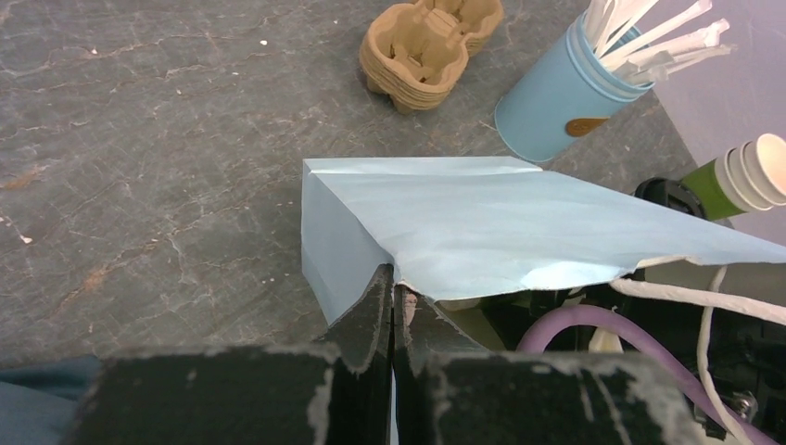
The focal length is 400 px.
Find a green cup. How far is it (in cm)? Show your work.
Location: (727, 209)
Edge pixels: (700, 167), (722, 217)
Apparent span = √((722 − 700)² + (217 − 167)²) = 55 px
Actual span ≈ 7.1 cm
Distance = focal length × actual span / apparent span = 400 × 7.1 / 55 = 51.6 cm
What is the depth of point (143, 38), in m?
0.395
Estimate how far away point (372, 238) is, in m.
0.161
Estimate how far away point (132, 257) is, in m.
0.327
